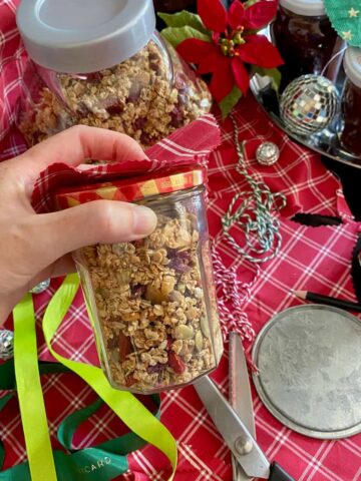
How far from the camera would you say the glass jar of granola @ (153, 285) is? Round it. ~45 cm
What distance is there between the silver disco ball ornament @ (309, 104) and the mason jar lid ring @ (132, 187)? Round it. ~22 cm
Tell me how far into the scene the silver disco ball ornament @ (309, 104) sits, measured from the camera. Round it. ~61 cm
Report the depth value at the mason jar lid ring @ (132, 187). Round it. ~43 cm
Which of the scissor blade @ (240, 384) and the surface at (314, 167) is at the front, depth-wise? the scissor blade @ (240, 384)
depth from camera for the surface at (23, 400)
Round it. ~54 cm
